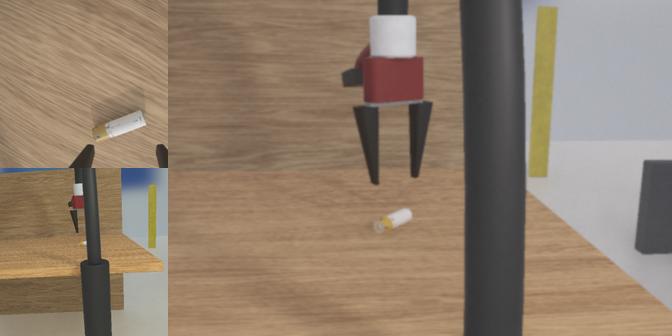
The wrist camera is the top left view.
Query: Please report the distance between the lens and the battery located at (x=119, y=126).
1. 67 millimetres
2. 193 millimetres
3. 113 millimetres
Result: 2
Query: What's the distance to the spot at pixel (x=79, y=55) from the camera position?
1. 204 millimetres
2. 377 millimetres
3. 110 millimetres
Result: 1
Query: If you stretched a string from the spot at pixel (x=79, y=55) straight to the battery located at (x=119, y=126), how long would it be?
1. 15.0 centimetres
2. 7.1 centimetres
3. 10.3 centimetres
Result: 3
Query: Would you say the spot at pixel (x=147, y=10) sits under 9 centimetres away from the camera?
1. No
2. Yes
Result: 1
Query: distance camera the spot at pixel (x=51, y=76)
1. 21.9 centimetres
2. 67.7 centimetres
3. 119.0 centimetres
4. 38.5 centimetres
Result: 1
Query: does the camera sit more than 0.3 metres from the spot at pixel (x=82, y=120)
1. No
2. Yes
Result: 1
